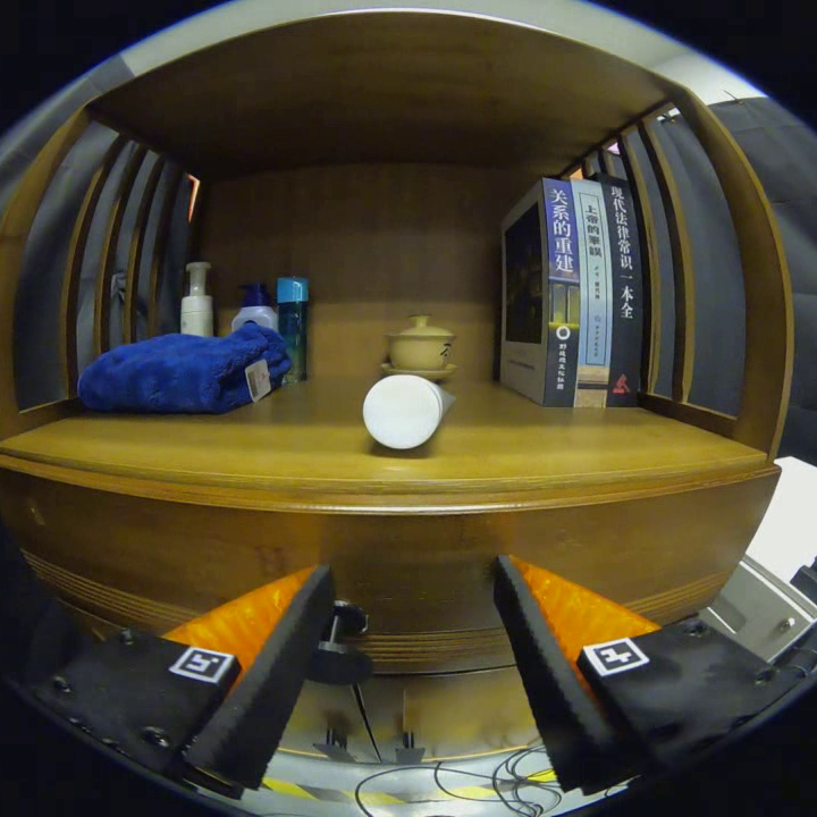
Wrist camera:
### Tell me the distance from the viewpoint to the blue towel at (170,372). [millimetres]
242 millimetres.

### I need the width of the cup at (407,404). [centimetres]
3.7 centimetres.

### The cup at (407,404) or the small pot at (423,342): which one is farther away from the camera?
The small pot.

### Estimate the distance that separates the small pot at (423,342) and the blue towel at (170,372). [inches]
10.4 inches.

